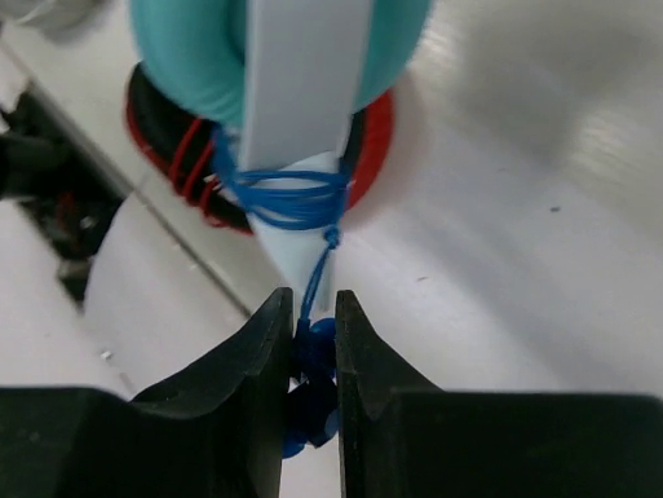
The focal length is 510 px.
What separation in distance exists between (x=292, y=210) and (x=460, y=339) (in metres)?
0.182

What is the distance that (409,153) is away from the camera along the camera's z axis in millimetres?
312

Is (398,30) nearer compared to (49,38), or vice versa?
(398,30)

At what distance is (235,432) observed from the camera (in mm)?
64

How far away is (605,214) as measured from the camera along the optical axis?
25.8 cm

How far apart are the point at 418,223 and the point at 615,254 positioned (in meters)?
0.109

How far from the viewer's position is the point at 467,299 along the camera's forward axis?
0.981ft

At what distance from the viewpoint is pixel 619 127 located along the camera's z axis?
25.1cm

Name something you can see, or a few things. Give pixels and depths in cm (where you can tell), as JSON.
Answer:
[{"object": "headband", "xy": [303, 31], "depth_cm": 12.3}, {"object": "thin blue cable", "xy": [292, 194]}]

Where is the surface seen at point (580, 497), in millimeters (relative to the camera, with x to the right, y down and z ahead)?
(15, 15, 30)

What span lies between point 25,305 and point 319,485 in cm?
40.1

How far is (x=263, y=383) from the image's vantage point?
3.32 inches

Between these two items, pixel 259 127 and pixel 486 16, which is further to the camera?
pixel 486 16

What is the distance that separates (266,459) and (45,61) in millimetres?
562

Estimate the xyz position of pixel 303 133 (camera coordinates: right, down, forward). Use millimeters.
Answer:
(-8, -34, 147)

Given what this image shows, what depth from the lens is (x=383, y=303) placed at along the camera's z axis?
12.93 inches

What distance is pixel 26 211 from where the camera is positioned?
1.794 ft

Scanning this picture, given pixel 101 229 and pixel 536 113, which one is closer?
pixel 536 113
